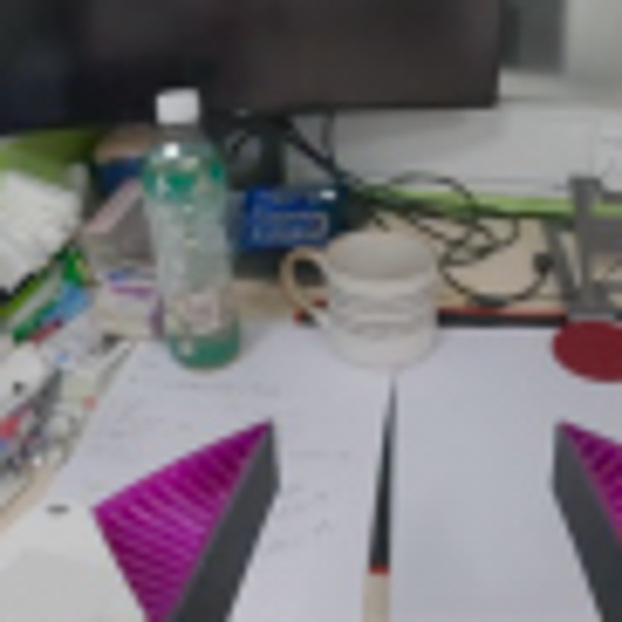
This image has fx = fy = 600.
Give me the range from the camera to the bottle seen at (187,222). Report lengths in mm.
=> Roughly 406 millimetres.
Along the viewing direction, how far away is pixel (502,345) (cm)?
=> Roughly 49.1 centimetres.
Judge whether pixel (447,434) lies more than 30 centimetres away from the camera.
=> Yes.
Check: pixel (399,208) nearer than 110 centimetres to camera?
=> Yes.
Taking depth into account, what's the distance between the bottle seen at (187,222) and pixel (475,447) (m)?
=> Roughly 0.250 metres.
